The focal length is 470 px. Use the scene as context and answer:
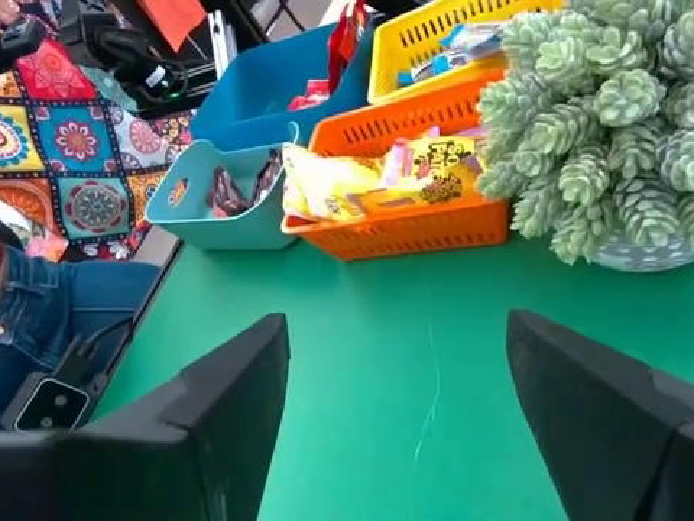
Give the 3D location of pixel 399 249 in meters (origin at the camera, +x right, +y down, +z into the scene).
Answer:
(0.036, -0.008, 0.323)

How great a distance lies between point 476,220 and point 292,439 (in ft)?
0.573

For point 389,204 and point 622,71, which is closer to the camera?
point 622,71

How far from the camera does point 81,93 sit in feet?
6.612

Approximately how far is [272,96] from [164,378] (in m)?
0.326

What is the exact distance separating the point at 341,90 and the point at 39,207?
1.963 meters

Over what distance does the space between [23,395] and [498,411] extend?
0.358 metres

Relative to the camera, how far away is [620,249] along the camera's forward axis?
0.215 metres

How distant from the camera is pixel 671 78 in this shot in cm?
16.8

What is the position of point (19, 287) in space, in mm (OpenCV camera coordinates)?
(-468, 38, 669)

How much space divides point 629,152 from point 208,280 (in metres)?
0.351

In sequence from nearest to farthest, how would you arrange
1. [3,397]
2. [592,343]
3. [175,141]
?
1. [592,343]
2. [3,397]
3. [175,141]

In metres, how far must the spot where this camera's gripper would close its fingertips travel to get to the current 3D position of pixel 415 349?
0.185

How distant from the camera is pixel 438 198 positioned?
26.2 cm

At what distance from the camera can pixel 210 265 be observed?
441mm

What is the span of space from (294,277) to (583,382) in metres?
0.312

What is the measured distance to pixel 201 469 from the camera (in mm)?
59

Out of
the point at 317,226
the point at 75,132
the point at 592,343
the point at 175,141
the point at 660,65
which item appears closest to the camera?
the point at 592,343

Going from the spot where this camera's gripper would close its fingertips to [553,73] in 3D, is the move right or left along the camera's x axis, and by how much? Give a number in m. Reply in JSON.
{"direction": "right", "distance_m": 0.067}

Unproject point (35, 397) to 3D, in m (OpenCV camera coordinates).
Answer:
(-0.243, 0.107, 0.365)

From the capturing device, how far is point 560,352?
0.270 feet

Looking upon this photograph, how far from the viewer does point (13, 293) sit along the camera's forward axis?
26.09 inches

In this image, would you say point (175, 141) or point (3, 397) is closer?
point (3, 397)

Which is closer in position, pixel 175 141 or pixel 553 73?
pixel 553 73

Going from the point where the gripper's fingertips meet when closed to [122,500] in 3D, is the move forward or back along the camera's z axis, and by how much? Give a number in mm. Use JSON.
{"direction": "back", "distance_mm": 67}

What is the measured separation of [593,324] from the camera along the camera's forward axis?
0.802 feet

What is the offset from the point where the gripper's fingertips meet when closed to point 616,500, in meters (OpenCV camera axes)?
(0.029, 0.018, -0.040)
